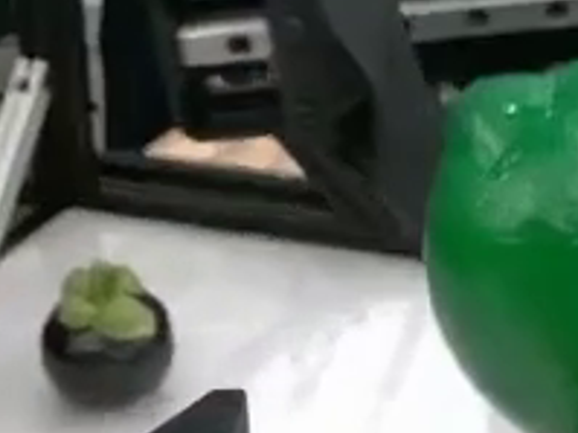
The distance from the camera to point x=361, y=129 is 20.5 centimeters.
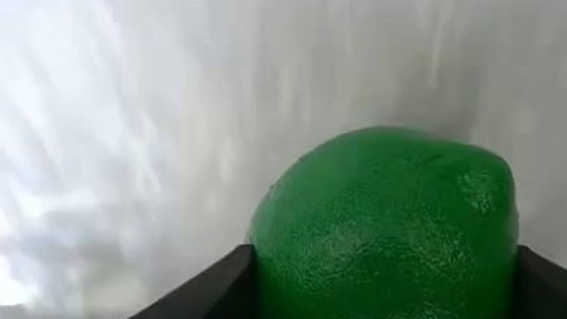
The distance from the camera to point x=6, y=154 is 19.7 centimeters.
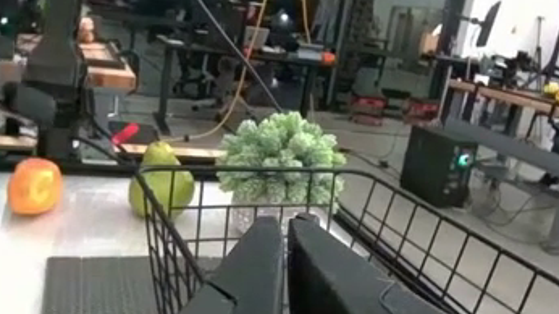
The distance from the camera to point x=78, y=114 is 72.1 centimeters.
